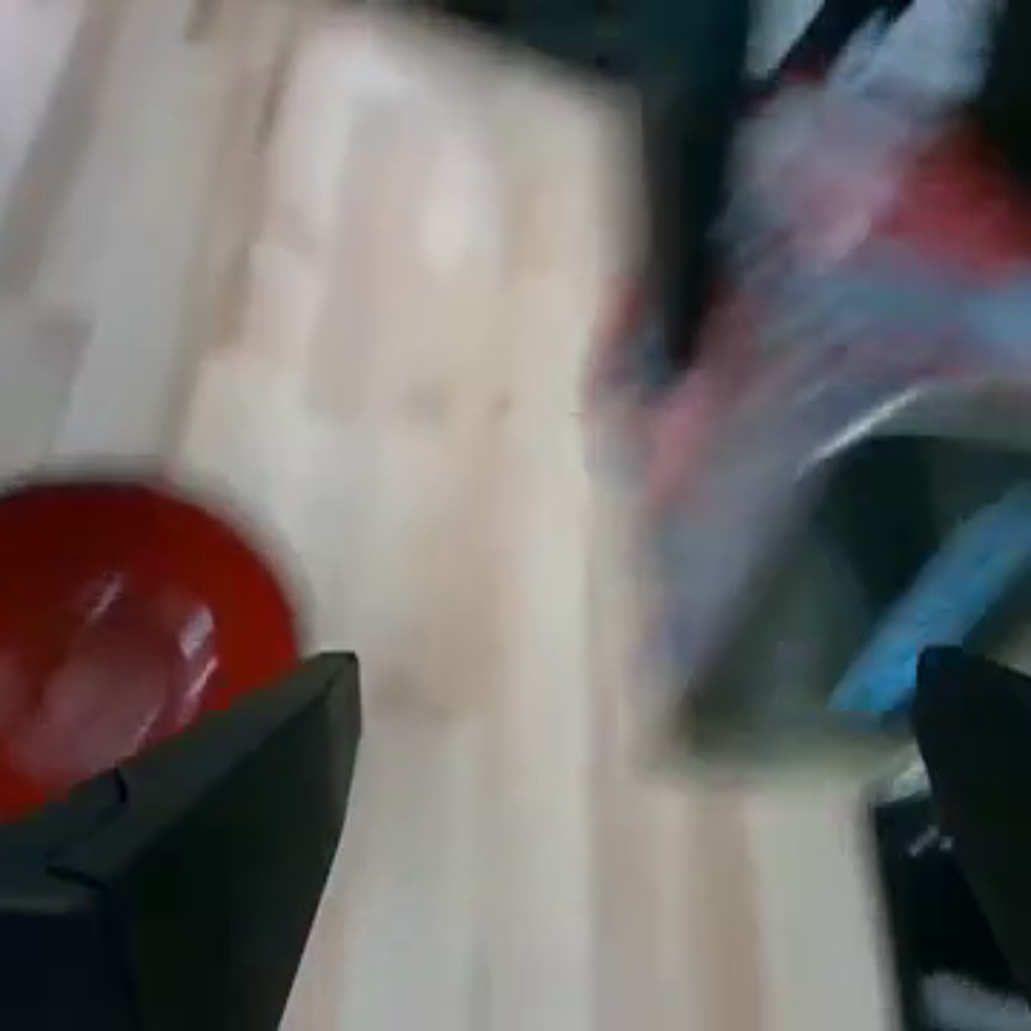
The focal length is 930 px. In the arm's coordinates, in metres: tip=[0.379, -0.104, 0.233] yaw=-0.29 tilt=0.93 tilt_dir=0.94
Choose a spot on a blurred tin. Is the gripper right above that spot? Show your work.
Blurred tin: at (892, 431)
Spot straight below the gripper: (290, 909)
Gap right in the picture ≈ 0.007 m
Gap up in the picture ≈ 0.014 m
Picture right, in the arm's axes = (cos(yaw), sin(yaw)) = (cos(-0.29), sin(-0.29)) = (0.958, -0.286)
Picture up, in the arm's axes = (-sin(yaw), cos(yaw)) = (0.286, 0.958)
Move = gap right * picture right + gap up * picture up = 0.007 * (0.958, -0.286) + 0.014 * (0.286, 0.958) = (0.011, 0.011) m
Goal = tip + move = (0.379, -0.104) + (0.011, 0.011) = (0.390, -0.093) m
Length of the move = sqrt(0.011^2 + 0.011^2) = 0.016 m
Lined up (within 0.02 m)? 0.016 < 0.02, so yes
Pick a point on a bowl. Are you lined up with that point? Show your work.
Bowl: at (78, 645)
Spot straight below the gripper: (290, 909)
Gap right in the picture ≈ -0.079 m
Gap up in the picture ≈ 0.069 m
Picture right, in the arm's axes = (cos(yaw), sin(yaw)) = (cos(-0.29), sin(-0.29)) = (0.958, -0.286)
Picture up, in the arm's axes = (-sin(yaw), cos(yaw)) = (0.286, 0.958)
Move = gap right * picture right + gap up * picture up = -0.079 * (0.958, -0.286) + 0.069 * (0.286, 0.958) = (-0.056, 0.089) m
Goal = tip + move = (0.379, -0.104) + (-0.056, 0.089) = (0.323, -0.015) m
Length of the move = sqrt((-0.056)^2 + 0.089^2) = 0.105 m
Lined up (within 0.02 m)? 0.105 >= 0.02, so no
